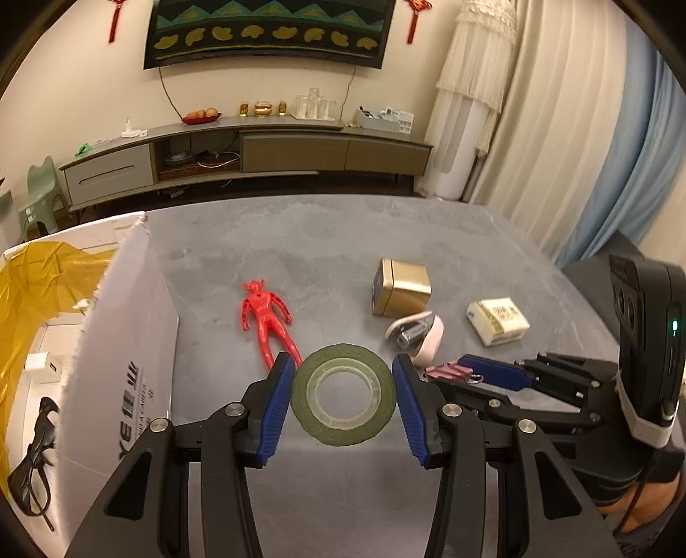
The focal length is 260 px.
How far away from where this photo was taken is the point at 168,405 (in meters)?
0.161

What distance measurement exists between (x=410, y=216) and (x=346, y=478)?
1.435ft

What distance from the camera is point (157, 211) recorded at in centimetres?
36.8

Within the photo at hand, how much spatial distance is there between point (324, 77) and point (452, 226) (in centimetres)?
145.2

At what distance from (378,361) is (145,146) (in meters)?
1.447

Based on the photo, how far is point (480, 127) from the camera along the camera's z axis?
134.0 cm

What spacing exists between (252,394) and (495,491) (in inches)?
8.87

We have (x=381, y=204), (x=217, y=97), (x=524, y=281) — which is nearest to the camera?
(x=524, y=281)

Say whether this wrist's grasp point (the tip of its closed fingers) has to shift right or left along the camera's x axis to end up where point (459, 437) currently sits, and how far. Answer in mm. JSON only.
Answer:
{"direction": "right", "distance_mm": 35}

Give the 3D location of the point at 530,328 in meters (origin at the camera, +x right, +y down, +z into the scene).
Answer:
(0.269, 0.054, 0.306)

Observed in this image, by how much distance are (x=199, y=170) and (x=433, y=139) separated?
1476 millimetres

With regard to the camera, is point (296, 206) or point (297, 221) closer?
point (297, 221)

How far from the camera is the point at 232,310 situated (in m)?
0.253

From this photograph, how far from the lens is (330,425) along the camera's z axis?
102 millimetres

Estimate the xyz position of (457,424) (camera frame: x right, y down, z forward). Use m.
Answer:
(0.036, 0.042, 0.070)

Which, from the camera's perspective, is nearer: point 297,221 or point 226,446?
point 226,446

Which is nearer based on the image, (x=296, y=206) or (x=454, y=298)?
(x=454, y=298)

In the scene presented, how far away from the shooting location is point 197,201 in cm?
125.7

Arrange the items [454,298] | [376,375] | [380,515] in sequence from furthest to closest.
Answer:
[454,298] → [380,515] → [376,375]

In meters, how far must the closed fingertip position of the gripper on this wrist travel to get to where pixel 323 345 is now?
0.115

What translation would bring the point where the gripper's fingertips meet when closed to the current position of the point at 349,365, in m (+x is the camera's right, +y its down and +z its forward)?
(0.003, -0.002, -0.017)

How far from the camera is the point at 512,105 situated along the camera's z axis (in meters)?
1.165

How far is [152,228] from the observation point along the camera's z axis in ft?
1.093

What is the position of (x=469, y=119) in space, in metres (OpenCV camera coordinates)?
(0.809, -1.098, 1.284)

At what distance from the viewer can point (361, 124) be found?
1468 millimetres

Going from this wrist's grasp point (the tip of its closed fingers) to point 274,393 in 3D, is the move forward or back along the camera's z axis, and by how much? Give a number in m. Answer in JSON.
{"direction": "back", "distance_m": 0.041}

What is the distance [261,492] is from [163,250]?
31.8 cm
